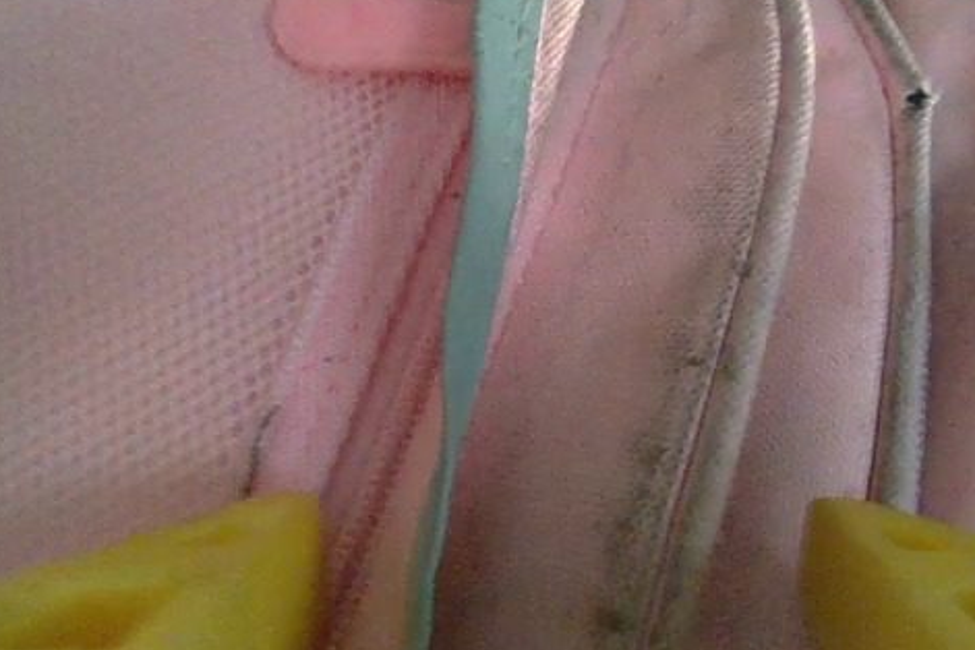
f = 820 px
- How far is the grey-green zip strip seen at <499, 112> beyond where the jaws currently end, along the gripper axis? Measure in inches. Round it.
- 1 in.
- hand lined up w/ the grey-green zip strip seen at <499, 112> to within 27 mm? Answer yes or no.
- No.
